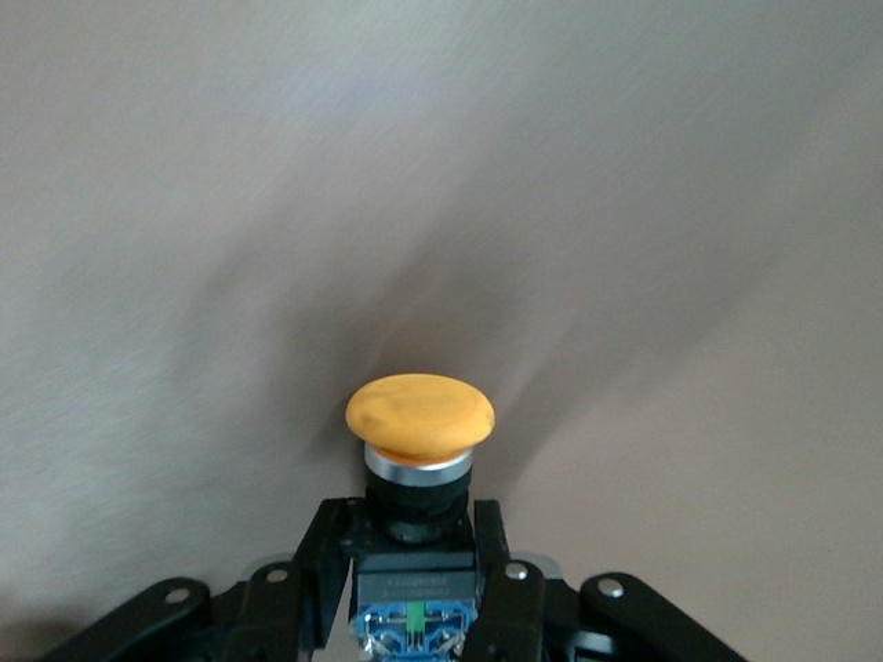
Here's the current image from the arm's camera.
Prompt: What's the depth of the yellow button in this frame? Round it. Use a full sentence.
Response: From the lens, the yellow button is about 0.13 m away.

